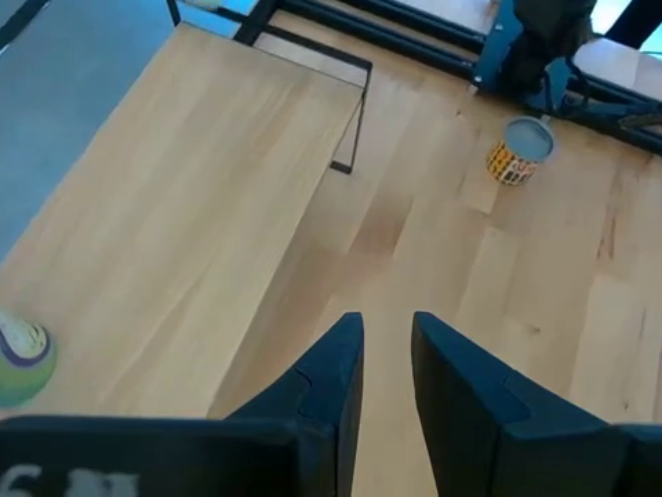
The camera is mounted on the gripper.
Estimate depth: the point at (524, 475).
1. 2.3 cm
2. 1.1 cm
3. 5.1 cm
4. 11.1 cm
3
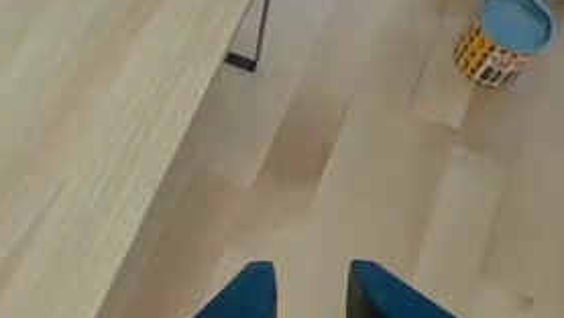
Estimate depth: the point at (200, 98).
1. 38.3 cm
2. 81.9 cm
1
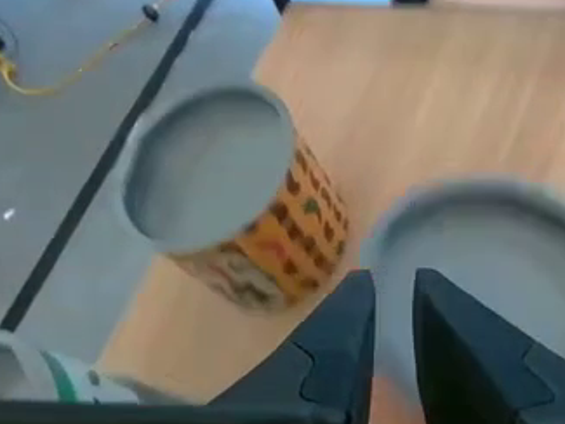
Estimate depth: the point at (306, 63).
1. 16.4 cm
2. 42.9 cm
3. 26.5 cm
3
